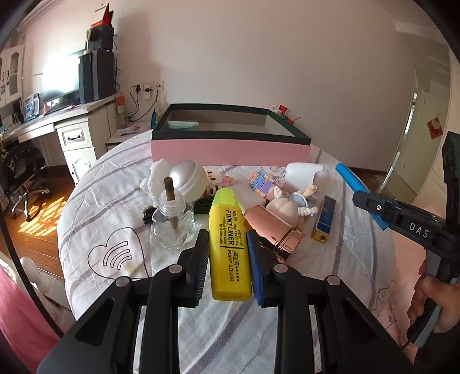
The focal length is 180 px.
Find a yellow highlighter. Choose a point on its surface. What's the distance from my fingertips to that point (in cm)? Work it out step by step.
Where the fingertips would meet: pixel (225, 235), depth ≈ 13.1 cm
Yellow highlighter: pixel (229, 255), depth ≈ 9.6 cm
Forward = object depth − fingertip depth = 9.6 − 13.1 = -3.5 cm
Right of the fingertips ≈ 0.2 cm
Down from the fingertips ≈ 0.2 cm
Total distance = √(forward² + right² + down²) = √((-3.5)² + 0.2² + 0.2²) = 3.5 cm
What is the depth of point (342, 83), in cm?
130.9
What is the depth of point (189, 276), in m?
0.07
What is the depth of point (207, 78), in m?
1.20
